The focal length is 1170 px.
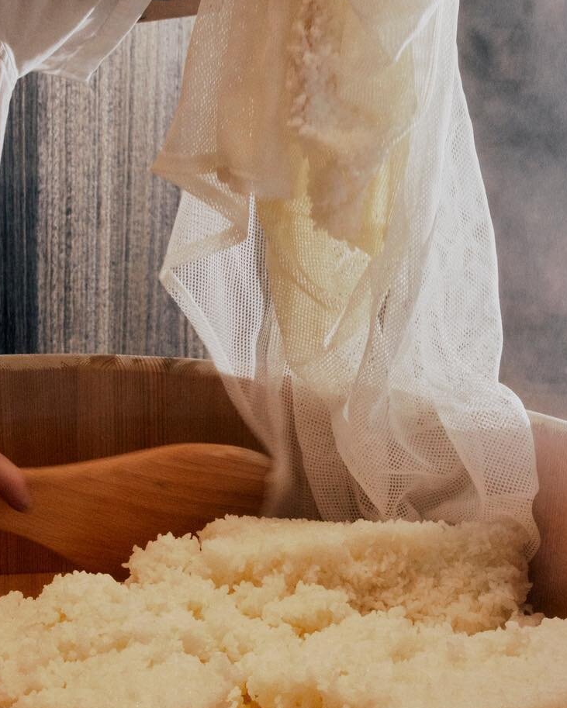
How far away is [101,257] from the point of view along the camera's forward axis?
2.37 m

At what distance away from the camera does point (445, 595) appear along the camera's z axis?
105 centimetres

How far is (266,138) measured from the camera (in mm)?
1030

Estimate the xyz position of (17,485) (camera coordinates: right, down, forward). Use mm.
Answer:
(-243, 119, 1089)

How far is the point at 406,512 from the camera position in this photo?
1.17 metres

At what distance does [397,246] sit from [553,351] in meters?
2.03

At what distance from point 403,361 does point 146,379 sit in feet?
1.17

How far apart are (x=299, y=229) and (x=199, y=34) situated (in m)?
0.21

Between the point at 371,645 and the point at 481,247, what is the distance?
0.38 meters

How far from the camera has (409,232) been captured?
1029 millimetres

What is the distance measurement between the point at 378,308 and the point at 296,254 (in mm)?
115

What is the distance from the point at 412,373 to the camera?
1108mm

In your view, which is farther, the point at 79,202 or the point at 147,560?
the point at 79,202

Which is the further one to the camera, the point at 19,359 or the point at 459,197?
the point at 19,359

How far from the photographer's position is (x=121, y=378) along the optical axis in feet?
4.37

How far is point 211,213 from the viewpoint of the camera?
119 centimetres

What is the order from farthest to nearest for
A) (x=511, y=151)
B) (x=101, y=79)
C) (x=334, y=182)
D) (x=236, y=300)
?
(x=511, y=151)
(x=101, y=79)
(x=236, y=300)
(x=334, y=182)

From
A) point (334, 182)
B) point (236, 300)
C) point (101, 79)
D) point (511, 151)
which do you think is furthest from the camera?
point (511, 151)

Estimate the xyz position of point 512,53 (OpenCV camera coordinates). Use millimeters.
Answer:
(601, -785, 2994)

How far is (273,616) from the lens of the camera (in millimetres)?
1037

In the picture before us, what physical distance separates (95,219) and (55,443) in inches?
41.6

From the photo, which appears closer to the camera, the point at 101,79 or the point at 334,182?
the point at 334,182

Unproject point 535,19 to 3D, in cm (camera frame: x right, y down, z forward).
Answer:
(65, -86, 295)
